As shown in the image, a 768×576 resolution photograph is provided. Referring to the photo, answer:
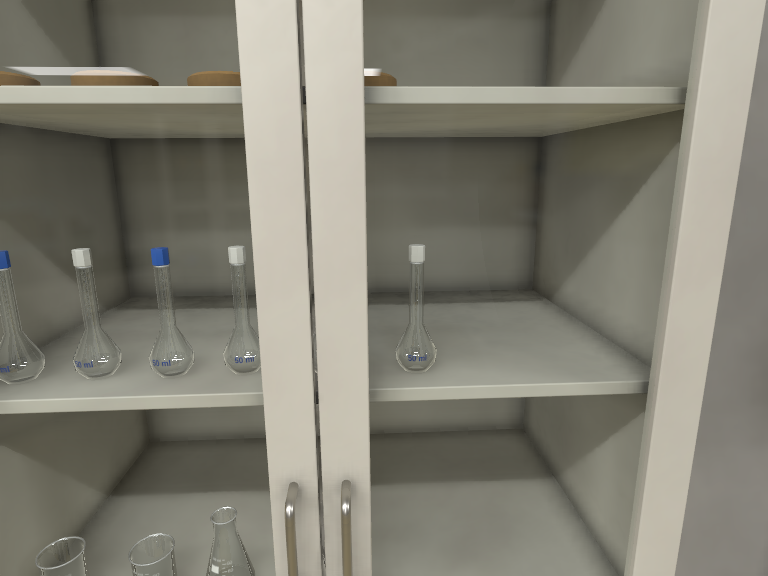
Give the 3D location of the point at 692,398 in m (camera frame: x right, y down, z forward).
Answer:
(0.319, 0.114, 0.498)

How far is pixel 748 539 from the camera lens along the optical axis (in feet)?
3.712

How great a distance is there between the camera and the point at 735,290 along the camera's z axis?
0.984m

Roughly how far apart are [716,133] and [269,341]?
1.485 ft

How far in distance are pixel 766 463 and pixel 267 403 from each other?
1185 millimetres

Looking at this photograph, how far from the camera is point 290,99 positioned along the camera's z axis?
41.0cm

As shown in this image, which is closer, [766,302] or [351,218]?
[351,218]

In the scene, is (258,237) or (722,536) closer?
(258,237)

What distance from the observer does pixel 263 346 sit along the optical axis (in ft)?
1.508

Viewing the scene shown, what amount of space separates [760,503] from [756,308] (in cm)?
47.7

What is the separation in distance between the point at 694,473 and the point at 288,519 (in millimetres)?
1020

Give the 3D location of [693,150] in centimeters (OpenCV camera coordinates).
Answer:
(28.2, -12.5, 43.9)

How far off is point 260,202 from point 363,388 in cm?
20.2

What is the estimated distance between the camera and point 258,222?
1.419ft

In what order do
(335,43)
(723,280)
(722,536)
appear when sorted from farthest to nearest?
(722,536) > (723,280) > (335,43)

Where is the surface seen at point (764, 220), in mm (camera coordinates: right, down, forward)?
(752, -133, 953)

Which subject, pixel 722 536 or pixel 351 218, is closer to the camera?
pixel 351 218

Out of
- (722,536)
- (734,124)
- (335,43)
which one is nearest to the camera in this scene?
(335,43)

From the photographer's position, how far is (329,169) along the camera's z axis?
42.5 centimetres

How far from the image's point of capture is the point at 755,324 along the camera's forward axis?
1.004 meters

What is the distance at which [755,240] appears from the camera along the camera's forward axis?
37.86 inches

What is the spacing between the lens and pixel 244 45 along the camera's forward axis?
399 millimetres

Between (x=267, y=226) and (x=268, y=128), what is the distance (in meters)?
0.084
